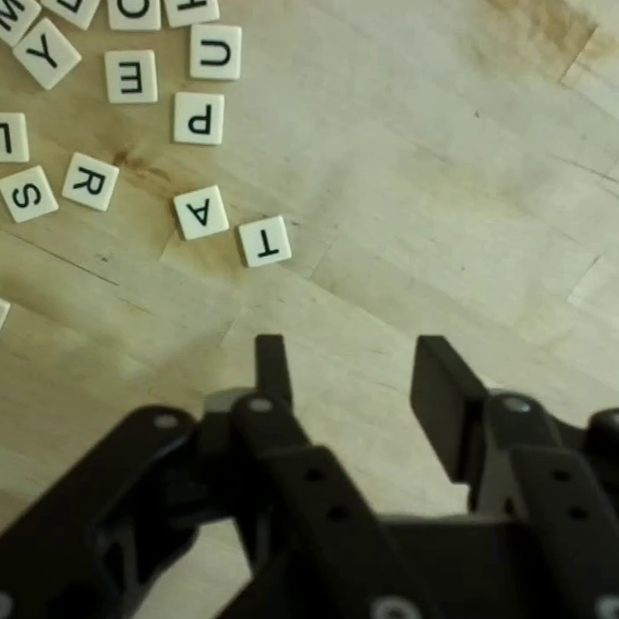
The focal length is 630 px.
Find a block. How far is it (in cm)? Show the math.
Location: (200, 213)
Edges: (178, 219), (224, 207)
Size in pixels = sqrt((224 - 178)**2 + (219 - 207)**2) = 48 px
Real size ~ 1.9 cm
Depth = focal length * real size / size in pixels = 630 * 1.9 / 48 = 24.9 cm
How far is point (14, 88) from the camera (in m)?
0.24
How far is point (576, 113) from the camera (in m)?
0.25
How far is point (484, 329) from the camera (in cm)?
28.1
